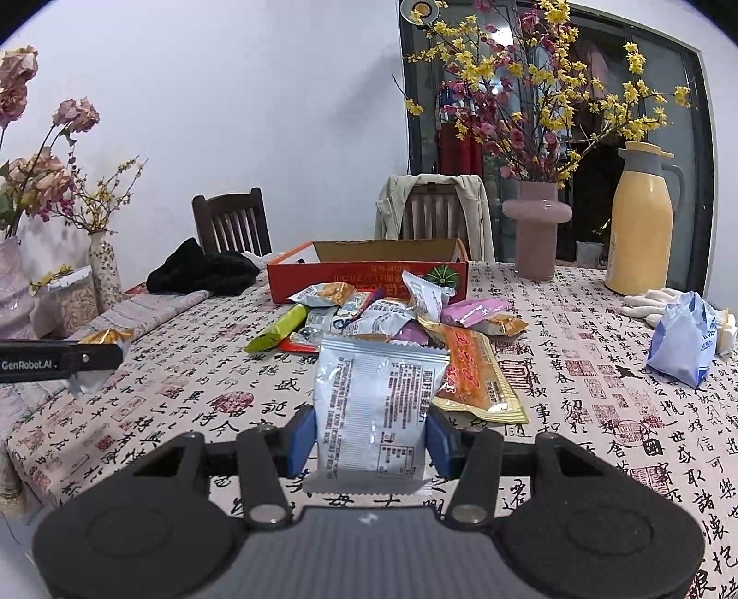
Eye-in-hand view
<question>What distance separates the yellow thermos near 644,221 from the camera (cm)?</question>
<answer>45.6 cm.</answer>
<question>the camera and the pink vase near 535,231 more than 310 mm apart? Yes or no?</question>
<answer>Yes.</answer>
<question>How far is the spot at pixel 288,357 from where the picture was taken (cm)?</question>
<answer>39.1 cm.</answer>
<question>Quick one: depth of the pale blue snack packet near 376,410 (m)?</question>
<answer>0.133 m.</answer>
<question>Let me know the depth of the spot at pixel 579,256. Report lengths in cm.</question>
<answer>315.3 cm.</answer>
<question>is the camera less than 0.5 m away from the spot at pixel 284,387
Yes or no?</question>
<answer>Yes.</answer>
